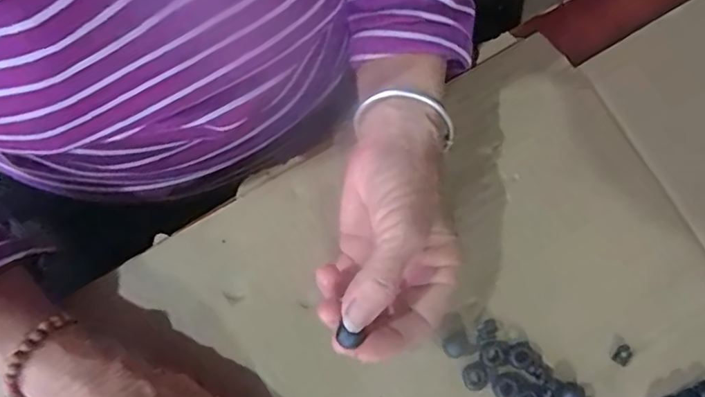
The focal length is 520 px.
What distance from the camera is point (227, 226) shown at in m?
0.34

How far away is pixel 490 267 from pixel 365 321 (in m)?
0.10

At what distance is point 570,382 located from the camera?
0.30m

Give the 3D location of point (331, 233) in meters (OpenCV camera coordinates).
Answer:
(-0.013, 0.022, 0.330)

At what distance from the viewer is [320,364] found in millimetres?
313

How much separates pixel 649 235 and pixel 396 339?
18.2 cm

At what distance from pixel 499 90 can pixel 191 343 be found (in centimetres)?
25.3

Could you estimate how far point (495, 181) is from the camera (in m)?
0.33

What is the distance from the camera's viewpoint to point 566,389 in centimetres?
29.5

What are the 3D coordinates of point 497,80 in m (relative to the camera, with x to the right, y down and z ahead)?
(0.098, -0.080, 0.351)

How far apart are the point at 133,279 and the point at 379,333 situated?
0.17 meters

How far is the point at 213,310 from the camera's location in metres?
0.33

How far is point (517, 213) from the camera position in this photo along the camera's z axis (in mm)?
327

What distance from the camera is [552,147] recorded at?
338 mm

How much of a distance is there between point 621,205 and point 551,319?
0.09 metres

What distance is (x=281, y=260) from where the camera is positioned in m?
0.33

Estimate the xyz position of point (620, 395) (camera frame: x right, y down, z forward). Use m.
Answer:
(0.161, 0.118, 0.297)

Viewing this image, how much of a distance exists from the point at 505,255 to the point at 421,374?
0.294 feet
